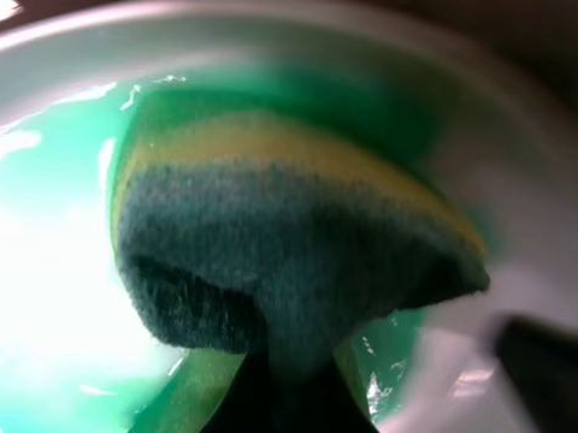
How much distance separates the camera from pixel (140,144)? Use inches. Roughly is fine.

Depth: 3 inches.

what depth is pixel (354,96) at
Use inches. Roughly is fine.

3 inches.

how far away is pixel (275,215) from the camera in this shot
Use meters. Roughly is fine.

Somewhere near 0.09 meters.

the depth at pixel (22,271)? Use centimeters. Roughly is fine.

About 9 centimeters.

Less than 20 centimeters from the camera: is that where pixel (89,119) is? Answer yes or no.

yes

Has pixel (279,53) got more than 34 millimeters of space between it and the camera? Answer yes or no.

yes

